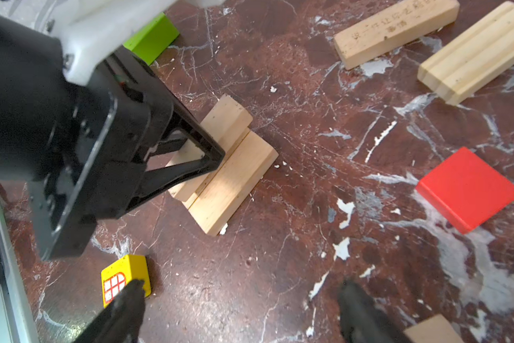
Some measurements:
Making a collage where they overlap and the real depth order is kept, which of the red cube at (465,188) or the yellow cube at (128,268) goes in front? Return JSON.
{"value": "the red cube"}
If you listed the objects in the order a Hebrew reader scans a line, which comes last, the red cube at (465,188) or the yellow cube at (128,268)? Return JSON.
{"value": "the yellow cube"}
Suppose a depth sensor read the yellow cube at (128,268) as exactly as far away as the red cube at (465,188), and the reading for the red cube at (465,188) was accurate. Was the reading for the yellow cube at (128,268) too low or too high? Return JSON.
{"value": "too low"}
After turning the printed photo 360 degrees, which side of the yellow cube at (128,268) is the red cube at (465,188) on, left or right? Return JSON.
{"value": "right"}
